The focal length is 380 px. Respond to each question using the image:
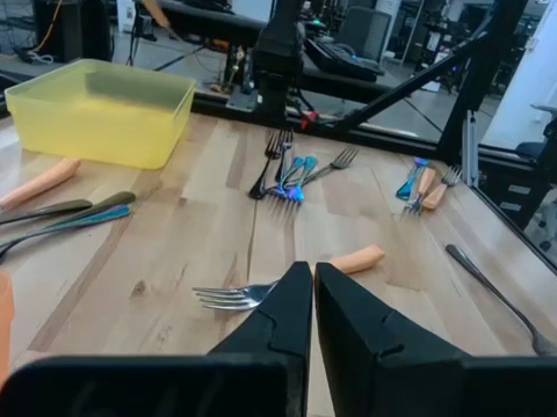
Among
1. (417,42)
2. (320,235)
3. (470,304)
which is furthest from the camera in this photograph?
(417,42)

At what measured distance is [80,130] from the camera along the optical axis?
1.437ft

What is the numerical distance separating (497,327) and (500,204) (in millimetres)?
542

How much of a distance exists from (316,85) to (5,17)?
456.1 centimetres

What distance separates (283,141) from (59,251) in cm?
42.5

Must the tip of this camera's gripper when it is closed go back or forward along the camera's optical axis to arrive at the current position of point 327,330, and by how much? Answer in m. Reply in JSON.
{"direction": "back", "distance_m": 0.023}

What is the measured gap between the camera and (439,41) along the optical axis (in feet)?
15.036

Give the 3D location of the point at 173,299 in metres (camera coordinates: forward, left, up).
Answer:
(0.295, 0.083, -0.072)

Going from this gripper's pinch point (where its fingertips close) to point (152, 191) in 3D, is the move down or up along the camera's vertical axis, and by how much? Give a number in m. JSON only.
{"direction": "up", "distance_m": 0.039}

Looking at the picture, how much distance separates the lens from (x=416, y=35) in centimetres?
468.2

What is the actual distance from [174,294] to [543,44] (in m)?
4.141

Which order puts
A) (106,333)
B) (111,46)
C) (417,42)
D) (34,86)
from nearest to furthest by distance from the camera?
(106,333) → (34,86) → (111,46) → (417,42)

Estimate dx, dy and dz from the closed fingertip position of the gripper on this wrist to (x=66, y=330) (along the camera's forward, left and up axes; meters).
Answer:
(0.142, 0.153, -0.062)

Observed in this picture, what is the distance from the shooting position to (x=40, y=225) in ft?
1.115

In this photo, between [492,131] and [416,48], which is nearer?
[492,131]

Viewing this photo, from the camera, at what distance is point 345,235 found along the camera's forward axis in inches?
16.86

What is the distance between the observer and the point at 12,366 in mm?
223

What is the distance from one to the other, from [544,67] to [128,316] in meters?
4.168

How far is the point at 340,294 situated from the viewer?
82 millimetres

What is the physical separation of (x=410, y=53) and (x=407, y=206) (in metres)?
4.905

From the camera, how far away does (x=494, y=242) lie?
19.19 inches

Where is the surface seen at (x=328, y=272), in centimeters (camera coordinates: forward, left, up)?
(9.7, -1.3, -1.7)

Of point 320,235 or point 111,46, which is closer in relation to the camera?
point 320,235

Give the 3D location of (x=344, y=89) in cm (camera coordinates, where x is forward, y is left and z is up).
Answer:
(105.9, -18.4, 33.4)

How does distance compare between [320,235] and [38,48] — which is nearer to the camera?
[320,235]

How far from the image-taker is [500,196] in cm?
78.5

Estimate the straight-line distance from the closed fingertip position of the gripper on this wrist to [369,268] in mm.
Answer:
287
